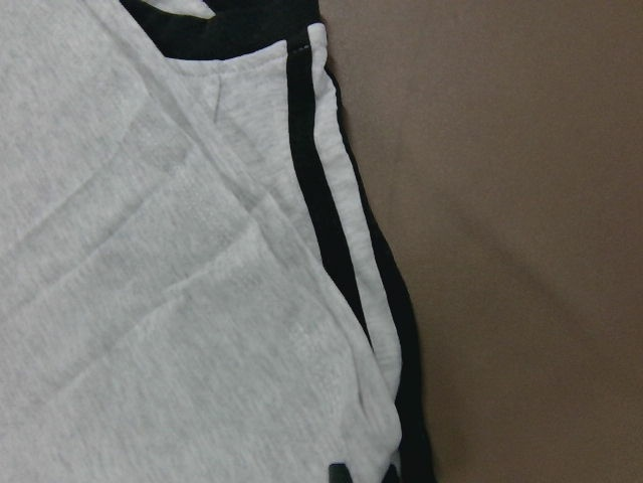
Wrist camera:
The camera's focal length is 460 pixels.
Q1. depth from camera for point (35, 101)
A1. 21.6 cm

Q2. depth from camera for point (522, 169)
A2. 17.4 cm

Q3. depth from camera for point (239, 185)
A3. 19.0 cm

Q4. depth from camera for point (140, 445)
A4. 18.5 cm

